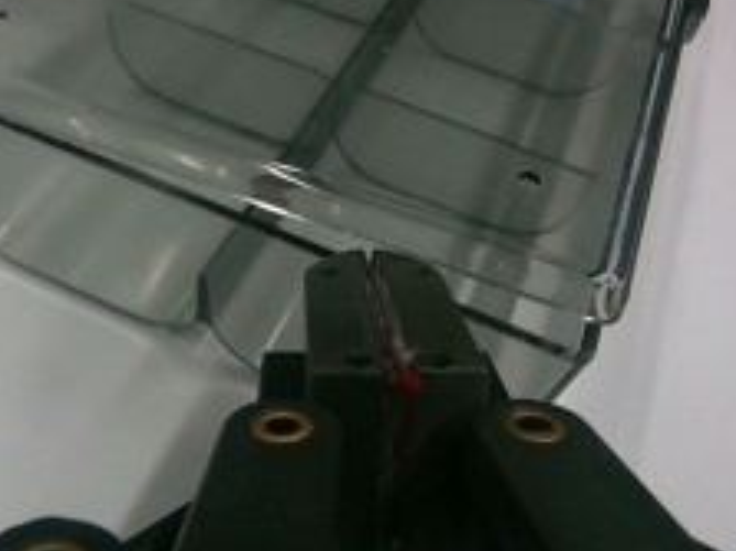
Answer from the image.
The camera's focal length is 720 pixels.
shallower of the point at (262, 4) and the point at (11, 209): the point at (11, 209)
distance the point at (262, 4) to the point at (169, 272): 11.8 centimetres
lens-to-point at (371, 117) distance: 18.9 centimetres
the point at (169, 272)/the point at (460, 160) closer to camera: the point at (169, 272)
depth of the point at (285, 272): 11.4 centimetres
